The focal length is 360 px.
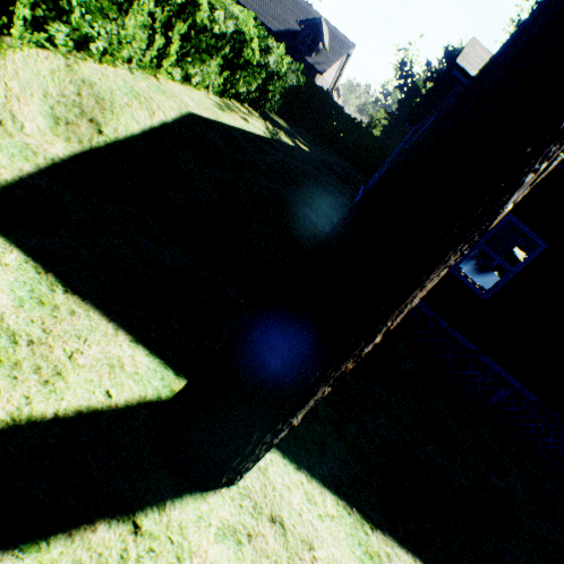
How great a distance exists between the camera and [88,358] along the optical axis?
338cm

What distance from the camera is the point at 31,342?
3.18 metres

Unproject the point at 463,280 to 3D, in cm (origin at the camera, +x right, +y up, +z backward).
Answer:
(385, 5, -742)

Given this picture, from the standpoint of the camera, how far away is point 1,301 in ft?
10.8

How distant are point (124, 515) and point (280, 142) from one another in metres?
12.1

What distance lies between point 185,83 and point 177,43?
180cm

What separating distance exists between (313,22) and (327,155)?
22174 millimetres

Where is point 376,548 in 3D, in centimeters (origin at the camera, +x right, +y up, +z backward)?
(98, -272, -373)

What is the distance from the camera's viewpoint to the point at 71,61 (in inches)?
246

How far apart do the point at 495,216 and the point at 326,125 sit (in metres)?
23.8

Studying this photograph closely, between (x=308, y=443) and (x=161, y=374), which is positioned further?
(x=308, y=443)

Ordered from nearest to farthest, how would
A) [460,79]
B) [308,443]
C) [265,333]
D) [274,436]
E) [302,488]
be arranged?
1. [265,333]
2. [274,436]
3. [302,488]
4. [308,443]
5. [460,79]

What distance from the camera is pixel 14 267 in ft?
11.8

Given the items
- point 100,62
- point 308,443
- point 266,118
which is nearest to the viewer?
point 308,443

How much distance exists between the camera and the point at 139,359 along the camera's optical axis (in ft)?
12.1

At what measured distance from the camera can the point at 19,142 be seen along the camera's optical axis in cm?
509

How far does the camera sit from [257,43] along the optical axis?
11.1m

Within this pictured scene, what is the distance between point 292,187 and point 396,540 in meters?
7.80

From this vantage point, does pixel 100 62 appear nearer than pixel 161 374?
No

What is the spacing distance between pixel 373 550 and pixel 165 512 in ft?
7.27

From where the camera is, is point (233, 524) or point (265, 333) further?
point (233, 524)

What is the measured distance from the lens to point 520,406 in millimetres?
10516

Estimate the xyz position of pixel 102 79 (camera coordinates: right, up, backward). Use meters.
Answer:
(-3.11, 3.54, -6.43)
